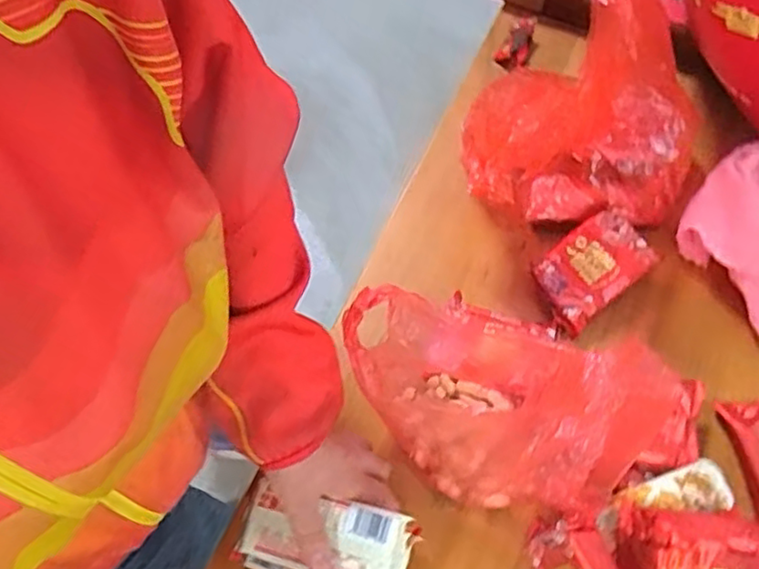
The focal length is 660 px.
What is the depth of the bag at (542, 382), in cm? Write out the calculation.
Opposite edges: (341, 327), (681, 408)
Physical size ≈ 27.9 cm
Apparent size = √((681 - 341)² + (408 - 327)²) = 350 px
Depth = focal length · physical size / apparent size = 660 · 27.9 / 350 = 52.6 cm
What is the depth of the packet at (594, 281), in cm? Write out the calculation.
Opposite edges: (554, 319), (645, 239)
Physical size ≈ 12.4 cm
Apparent size = √((645 - 554)² + (319 - 239)²) = 121 px
Depth = focal length · physical size / apparent size = 660 · 12.4 / 121 = 67.6 cm
